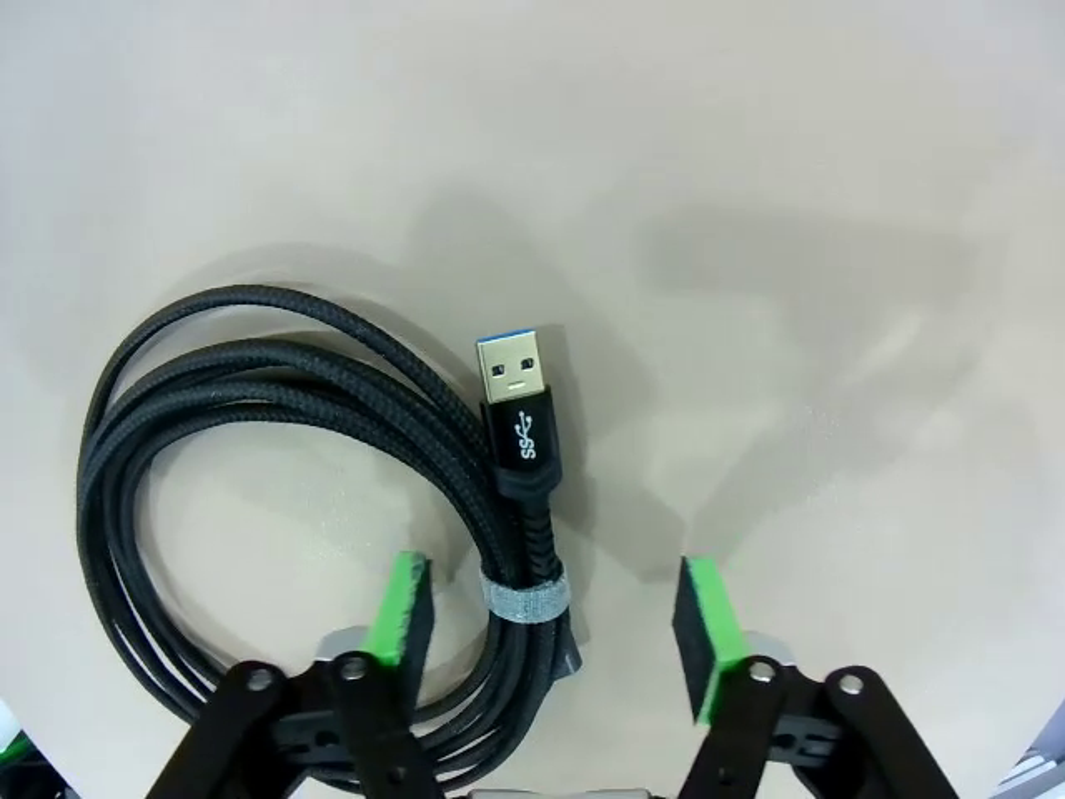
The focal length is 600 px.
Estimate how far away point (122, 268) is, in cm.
12.0
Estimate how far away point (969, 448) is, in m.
0.141
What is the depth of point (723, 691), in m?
0.093
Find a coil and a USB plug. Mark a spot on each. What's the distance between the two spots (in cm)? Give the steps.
Coil: pixel (358, 375), depth ≈ 11.8 cm
USB plug: pixel (518, 392), depth ≈ 11.9 cm
Gap in the image plane ≈ 3.3 cm
Depth gap = 11.9 - 11.8 = 0.1 cm
Distance = √(gap in the image plane² + depth gap²) = √(3.3² + 0.1²) = 3.3 cm
